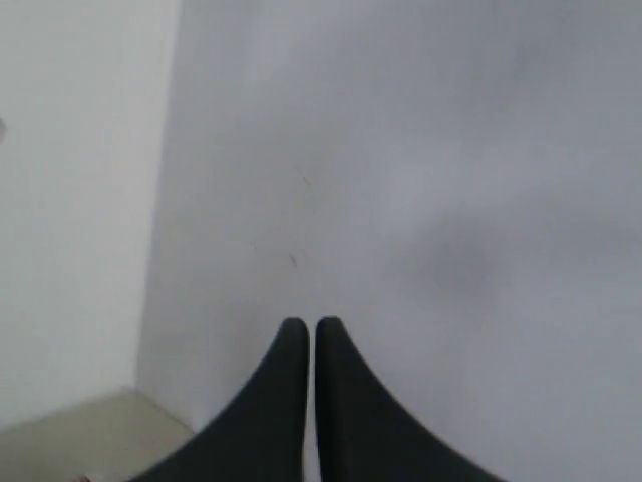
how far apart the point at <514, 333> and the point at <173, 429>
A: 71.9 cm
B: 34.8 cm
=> A
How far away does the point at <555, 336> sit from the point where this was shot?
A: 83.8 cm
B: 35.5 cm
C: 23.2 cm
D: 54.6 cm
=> D
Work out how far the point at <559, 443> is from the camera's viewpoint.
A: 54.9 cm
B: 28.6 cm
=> A
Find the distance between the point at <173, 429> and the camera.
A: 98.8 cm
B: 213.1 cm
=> A
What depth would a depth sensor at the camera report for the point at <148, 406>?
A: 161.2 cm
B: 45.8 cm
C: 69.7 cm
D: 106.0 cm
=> D
